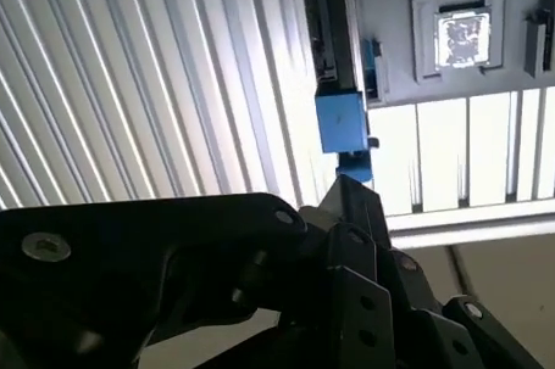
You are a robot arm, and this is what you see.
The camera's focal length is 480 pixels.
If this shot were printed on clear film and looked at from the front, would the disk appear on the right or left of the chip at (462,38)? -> left
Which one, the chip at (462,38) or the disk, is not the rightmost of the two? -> the disk
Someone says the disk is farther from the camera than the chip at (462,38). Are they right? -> no
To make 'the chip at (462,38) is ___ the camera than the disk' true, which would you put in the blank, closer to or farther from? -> farther from
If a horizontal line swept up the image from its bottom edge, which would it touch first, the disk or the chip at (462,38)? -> the disk
